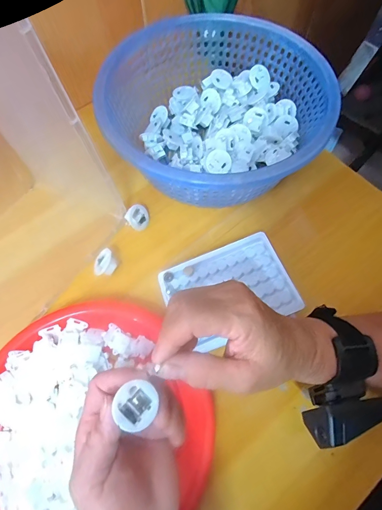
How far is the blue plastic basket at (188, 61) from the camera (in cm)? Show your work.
Edge pixels: (93, 106), (341, 106)
Real size ≈ 32.0 cm
Size in the image = 341 - 93 = 248 px
Focal length ≈ 330 px
Distance from the camera = focal length * real size / size in the image = 330 * 32.0 / 248 = 42.6 cm
